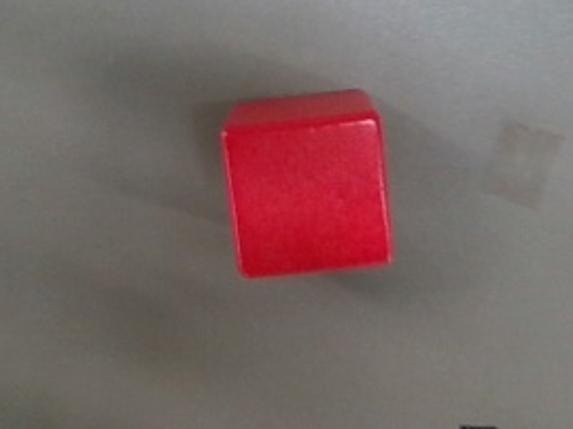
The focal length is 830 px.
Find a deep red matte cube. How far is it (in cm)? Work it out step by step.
Location: (302, 153)
Edges: (229, 191), (385, 175)
Size in the image = √((385 − 229)² + (191 − 175)²) = 157 px
Actual size ≈ 4.9 cm
Depth = focal length × actual size / size in the image = 830 × 4.9 / 157 = 25.9 cm
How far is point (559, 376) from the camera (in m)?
0.319
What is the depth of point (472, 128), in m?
0.301
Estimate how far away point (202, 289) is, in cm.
31.6
